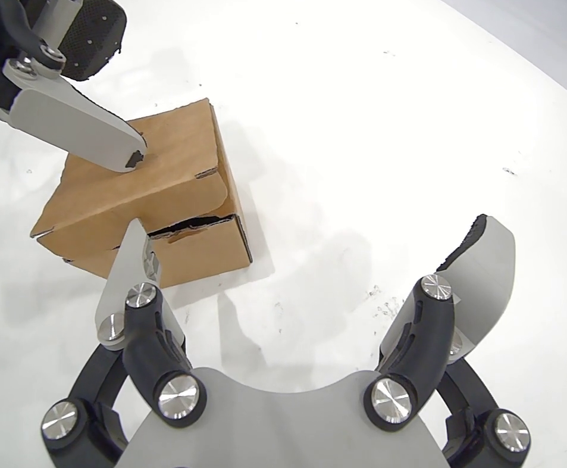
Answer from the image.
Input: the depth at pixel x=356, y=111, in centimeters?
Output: Roughly 26.3 cm from the viewpoint.
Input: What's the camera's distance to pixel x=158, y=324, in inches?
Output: That's 3.3 in.
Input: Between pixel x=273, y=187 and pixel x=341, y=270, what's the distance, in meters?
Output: My estimate is 0.086 m.
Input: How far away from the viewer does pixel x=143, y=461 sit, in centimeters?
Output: 5.5 cm, roughly.
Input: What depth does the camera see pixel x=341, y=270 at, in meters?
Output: 0.211 m.
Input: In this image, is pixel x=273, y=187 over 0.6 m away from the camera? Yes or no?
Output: no
